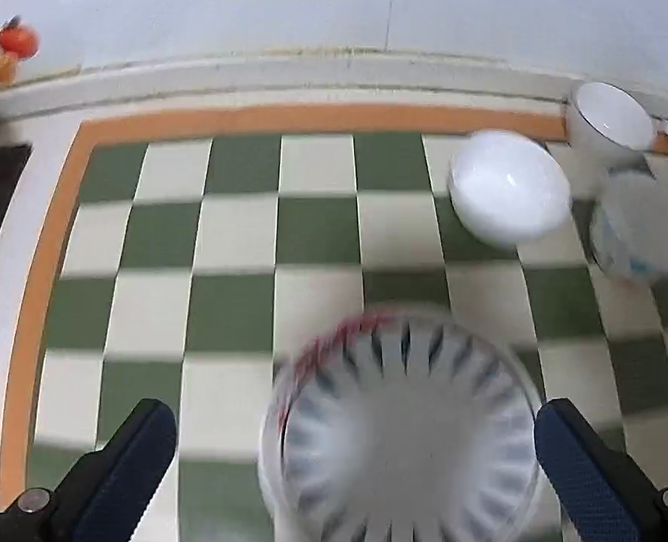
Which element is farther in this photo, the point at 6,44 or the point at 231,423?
the point at 6,44

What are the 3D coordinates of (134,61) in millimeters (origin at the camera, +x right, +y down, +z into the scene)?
(-253, -262, 501)

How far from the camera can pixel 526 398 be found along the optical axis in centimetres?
32.6

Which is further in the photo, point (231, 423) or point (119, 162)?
point (119, 162)

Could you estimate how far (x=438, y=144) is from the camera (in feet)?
1.624

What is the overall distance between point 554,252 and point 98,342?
1.480 ft

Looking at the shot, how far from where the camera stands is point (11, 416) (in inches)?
13.49

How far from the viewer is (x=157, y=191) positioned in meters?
0.462

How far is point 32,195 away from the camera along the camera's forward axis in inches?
18.19

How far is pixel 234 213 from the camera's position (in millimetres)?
449

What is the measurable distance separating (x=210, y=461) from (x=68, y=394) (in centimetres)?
14.9

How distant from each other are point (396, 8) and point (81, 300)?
1.464ft

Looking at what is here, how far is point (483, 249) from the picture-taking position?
0.433 metres

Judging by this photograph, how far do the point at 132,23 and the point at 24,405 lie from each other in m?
0.428

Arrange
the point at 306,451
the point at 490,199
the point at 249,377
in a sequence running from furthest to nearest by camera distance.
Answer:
the point at 490,199 → the point at 249,377 → the point at 306,451

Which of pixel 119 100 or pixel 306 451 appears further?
pixel 119 100

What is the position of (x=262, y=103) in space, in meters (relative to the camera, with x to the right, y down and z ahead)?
(-0.087, -0.200, 0.524)

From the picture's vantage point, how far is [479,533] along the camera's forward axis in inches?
11.22

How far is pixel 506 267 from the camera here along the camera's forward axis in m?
0.424

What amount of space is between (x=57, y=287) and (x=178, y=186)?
166 mm

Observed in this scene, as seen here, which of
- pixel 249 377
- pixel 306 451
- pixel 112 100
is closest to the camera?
pixel 306 451

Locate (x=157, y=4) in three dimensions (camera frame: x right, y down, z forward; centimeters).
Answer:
(-20.0, -29.7, 42.9)

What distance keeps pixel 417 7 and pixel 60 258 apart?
466 mm
